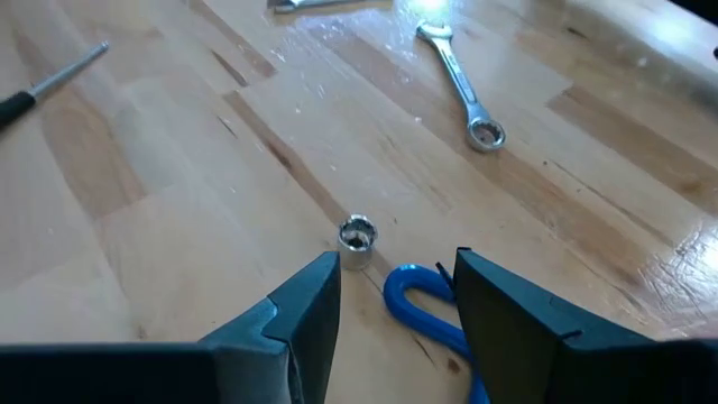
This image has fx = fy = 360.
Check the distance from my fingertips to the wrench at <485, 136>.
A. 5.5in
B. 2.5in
A.
